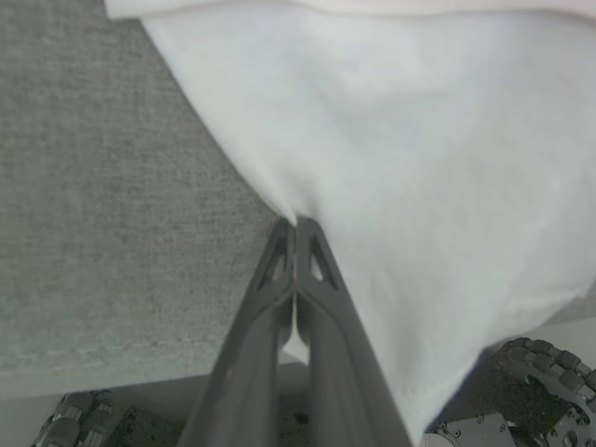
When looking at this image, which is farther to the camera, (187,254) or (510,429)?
(510,429)

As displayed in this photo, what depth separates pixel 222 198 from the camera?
87 millimetres

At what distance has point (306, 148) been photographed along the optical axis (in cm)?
8.9

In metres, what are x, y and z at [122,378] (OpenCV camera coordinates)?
(-0.047, 0.042, 0.106)

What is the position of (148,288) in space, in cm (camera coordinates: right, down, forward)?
(-3.5, 1.5, 9.2)

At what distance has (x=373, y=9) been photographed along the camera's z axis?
0.261ft

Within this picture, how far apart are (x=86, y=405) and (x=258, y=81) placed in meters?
0.231

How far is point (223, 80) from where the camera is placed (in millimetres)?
78

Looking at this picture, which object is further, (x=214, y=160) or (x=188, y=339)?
(x=188, y=339)

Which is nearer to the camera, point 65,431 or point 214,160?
point 214,160

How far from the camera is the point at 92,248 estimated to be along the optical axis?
8.2cm

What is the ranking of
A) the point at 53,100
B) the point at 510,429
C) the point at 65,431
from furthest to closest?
the point at 510,429, the point at 65,431, the point at 53,100

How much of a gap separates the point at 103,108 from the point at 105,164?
11 millimetres

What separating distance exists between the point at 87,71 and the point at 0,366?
75 millimetres

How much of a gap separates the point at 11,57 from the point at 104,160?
24 millimetres

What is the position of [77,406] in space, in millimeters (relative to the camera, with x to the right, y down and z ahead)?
(-127, 105, 225)

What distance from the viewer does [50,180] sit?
0.241 ft

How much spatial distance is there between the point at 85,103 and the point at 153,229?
0.029m

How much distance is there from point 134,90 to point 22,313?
0.056 metres

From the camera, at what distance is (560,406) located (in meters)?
0.312

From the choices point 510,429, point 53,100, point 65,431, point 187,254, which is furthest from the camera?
point 510,429

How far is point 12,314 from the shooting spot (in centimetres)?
8.4

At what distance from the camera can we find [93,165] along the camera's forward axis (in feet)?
0.246
